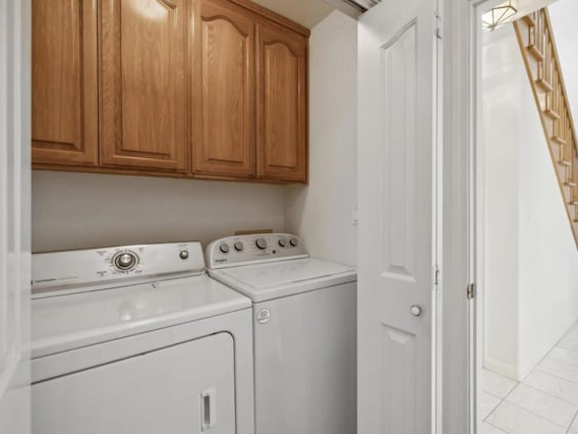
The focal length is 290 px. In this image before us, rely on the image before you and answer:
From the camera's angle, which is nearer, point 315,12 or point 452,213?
point 452,213

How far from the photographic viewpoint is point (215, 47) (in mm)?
1544

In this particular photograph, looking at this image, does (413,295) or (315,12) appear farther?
(315,12)

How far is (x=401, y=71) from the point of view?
3.36ft

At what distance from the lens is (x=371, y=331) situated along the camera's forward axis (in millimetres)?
1148

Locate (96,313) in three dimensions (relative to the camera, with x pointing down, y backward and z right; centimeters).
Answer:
(33, -100, -66)

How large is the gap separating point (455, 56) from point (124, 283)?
1.69 meters

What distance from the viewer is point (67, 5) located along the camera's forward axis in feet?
3.88

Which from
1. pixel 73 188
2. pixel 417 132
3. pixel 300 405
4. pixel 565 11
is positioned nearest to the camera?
pixel 417 132

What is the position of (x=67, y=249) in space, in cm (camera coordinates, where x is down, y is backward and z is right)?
(16, -146, -111)

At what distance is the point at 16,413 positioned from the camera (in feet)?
1.79

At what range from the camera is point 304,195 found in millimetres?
2008

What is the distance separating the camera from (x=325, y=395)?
52.9 inches

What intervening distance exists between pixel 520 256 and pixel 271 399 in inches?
76.0

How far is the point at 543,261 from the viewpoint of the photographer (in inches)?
91.0

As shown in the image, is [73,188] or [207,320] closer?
[207,320]

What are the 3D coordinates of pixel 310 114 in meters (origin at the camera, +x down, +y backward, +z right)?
(-0.69, -1.92, 0.15)

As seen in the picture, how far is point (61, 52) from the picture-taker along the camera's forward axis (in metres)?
1.18

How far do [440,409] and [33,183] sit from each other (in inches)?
77.5

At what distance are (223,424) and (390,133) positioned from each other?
1224 mm

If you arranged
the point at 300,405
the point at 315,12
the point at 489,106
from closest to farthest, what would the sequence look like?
1. the point at 300,405
2. the point at 315,12
3. the point at 489,106

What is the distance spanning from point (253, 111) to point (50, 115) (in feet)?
3.09

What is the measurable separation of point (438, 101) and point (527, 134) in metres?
1.67
